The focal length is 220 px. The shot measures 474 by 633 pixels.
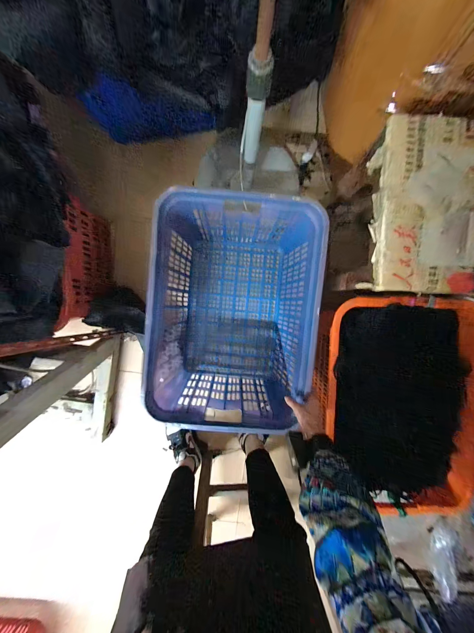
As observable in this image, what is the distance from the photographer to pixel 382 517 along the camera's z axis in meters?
1.002

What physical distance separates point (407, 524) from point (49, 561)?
1.711 meters

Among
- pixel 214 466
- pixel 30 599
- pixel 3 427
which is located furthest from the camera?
pixel 30 599

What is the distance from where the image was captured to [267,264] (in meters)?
0.837

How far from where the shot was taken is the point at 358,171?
536mm

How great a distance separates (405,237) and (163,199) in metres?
0.521

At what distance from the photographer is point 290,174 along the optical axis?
758mm

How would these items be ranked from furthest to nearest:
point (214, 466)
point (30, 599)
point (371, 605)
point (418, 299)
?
point (30, 599) > point (214, 466) > point (418, 299) > point (371, 605)

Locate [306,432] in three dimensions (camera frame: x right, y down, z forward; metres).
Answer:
(0.154, 0.257, 0.487)

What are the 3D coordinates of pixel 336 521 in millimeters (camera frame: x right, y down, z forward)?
(140, 287, 310)

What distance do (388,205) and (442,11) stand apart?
28.9 cm

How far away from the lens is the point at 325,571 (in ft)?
0.932

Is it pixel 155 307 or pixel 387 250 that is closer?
pixel 387 250

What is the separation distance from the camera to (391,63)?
454mm

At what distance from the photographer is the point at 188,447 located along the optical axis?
78.9 centimetres

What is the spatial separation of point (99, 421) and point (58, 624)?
1107 millimetres

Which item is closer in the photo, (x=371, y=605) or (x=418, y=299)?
(x=371, y=605)

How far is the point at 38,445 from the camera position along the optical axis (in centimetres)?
121.8

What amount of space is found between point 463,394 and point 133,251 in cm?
114.5

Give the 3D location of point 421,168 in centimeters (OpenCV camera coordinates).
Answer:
(34.2, -27.4, 40.9)

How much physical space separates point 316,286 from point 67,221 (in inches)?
27.10

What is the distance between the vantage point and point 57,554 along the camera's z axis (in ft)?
3.680

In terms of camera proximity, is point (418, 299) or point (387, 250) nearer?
point (387, 250)
